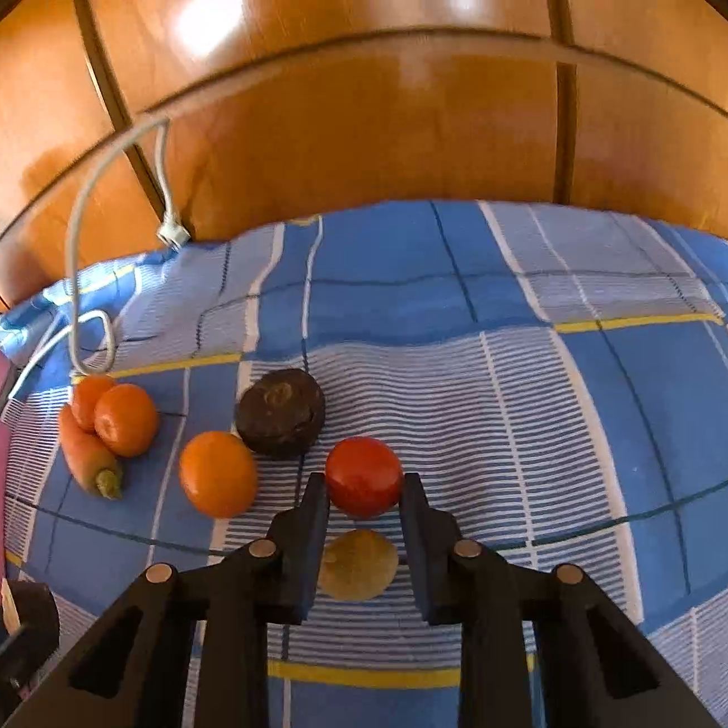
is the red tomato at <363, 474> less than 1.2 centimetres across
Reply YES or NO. NO
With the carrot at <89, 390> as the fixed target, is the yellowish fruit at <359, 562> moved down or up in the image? up
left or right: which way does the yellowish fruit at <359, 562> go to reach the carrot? left
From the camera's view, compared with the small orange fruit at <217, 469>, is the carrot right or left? left
